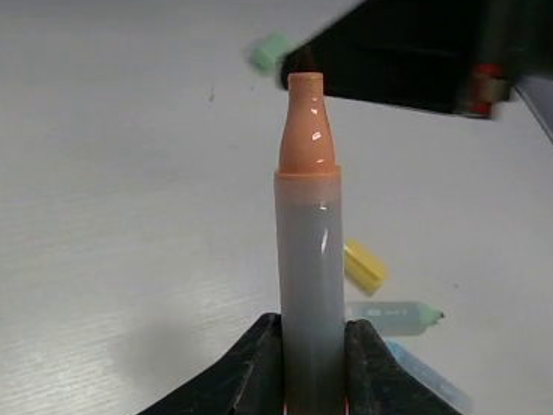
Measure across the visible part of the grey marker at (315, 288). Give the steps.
True size ≈ 1.3 cm
Edges: (280, 290), (343, 288)
Size in pixels = √((343 − 280)² + (290 − 288)²) = 63 px
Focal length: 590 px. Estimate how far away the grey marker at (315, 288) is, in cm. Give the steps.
Distance = focal length × true size ÷ size in pixels = 590 × 1.3 ÷ 63 = 12.2 cm
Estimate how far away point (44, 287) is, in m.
0.347
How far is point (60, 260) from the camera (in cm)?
36.0
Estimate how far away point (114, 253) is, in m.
0.381
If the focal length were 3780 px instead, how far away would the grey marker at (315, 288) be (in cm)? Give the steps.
Distance = focal length × true size ÷ size in pixels = 3780 × 1.3 ÷ 63 = 78.0 cm
